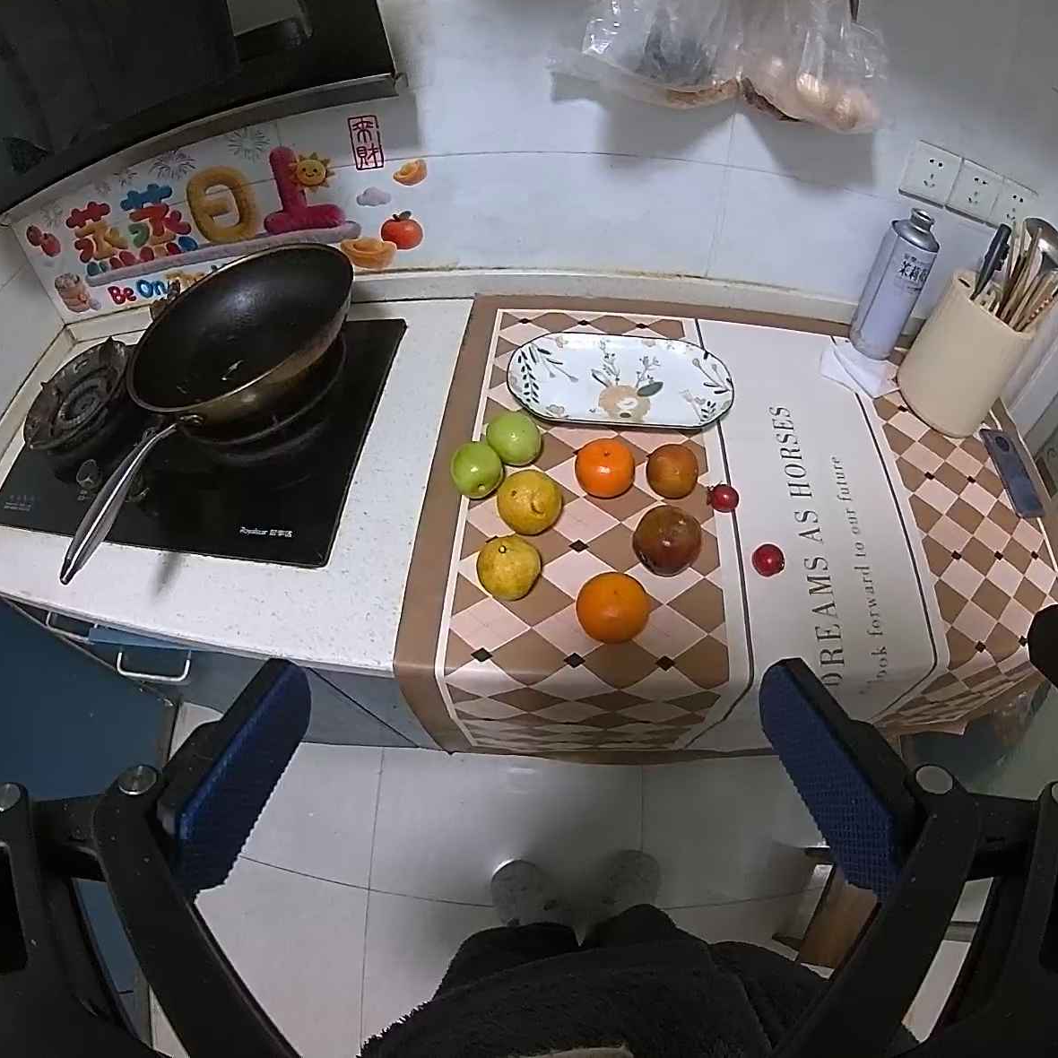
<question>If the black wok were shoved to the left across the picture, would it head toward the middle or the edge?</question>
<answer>the edge</answer>
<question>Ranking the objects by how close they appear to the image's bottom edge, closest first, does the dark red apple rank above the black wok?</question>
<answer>yes</answer>
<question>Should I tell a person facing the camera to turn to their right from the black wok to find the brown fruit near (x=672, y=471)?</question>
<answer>no</answer>
